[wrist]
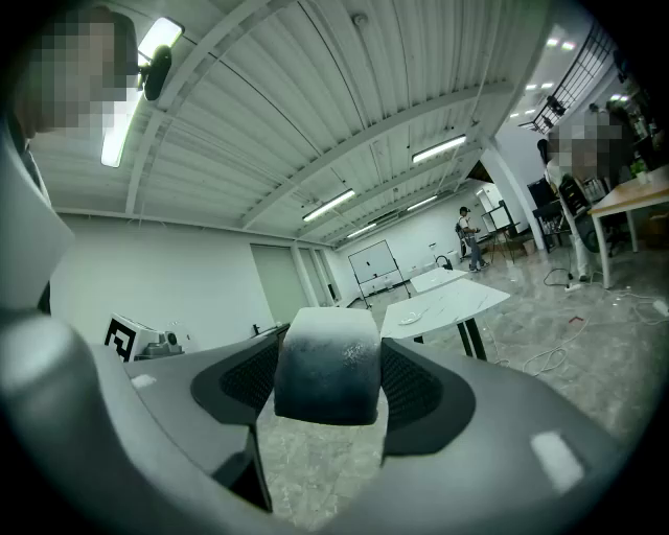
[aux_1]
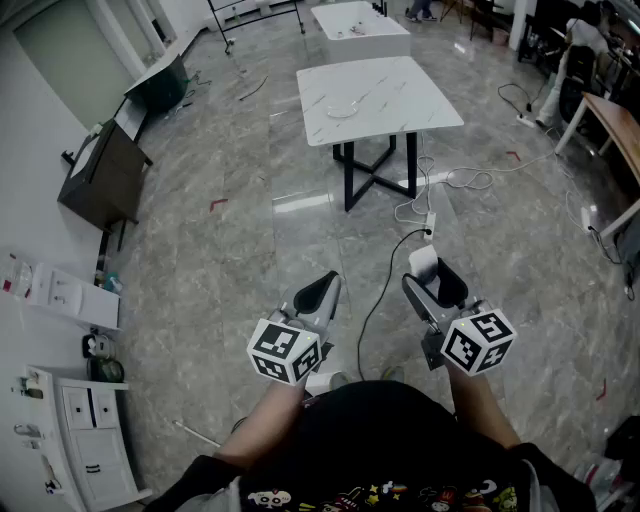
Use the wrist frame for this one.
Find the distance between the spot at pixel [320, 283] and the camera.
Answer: Somewhere near 4.83 m.
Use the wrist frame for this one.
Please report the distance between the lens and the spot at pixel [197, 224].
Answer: Roughly 1.96 m.
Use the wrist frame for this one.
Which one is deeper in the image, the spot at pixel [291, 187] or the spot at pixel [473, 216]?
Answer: The spot at pixel [473, 216].
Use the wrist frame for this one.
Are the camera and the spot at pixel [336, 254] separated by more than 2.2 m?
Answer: Yes.
